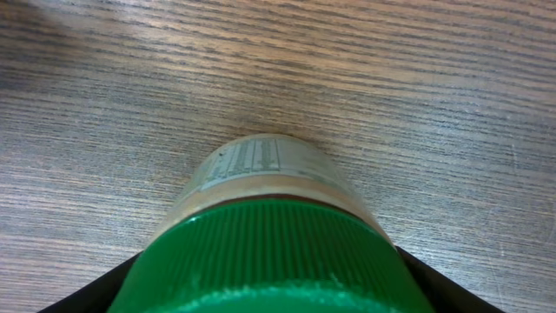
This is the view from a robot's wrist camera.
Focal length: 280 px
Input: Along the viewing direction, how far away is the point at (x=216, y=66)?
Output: About 10.6 cm.
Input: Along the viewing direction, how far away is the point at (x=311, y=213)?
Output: About 6.4 cm.
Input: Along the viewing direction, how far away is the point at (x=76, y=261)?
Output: About 12.9 cm.
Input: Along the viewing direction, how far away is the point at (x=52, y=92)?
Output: About 10.6 cm.
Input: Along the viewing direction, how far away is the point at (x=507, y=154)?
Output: About 12.0 cm.
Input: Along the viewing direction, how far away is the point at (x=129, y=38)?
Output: About 10.2 cm.
